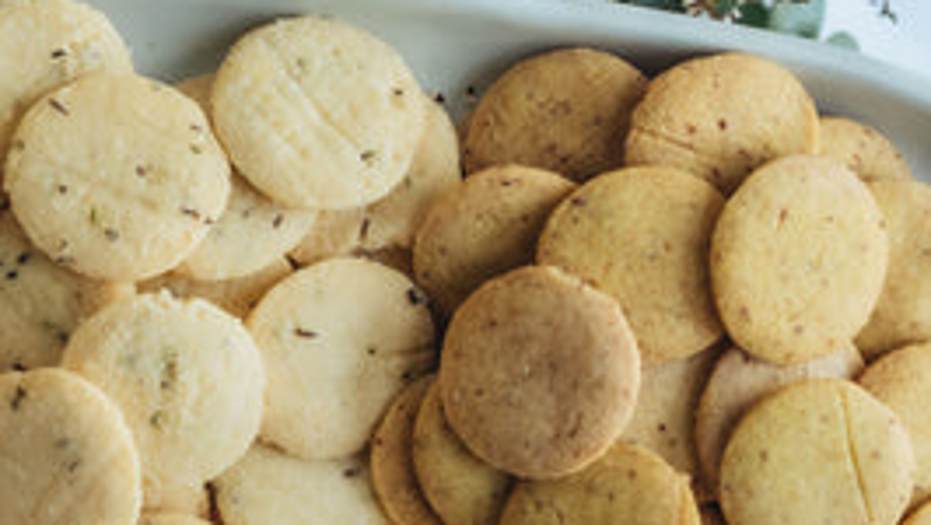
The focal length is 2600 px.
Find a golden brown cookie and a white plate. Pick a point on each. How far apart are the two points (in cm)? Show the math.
Golden brown cookie: pixel (537, 372), depth ≈ 58.5 cm
White plate: pixel (463, 54), depth ≈ 62.6 cm
Gap across the image ≈ 7.5 cm
Depth gap = 62.6 − 58.5 = 4.1 cm
Straight-line distance = √(gap across the image² + depth gap²) = √(7.5² + 4.1²) = 8.5 cm
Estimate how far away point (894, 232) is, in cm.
61.1
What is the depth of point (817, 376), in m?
0.605
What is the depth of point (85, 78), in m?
0.606
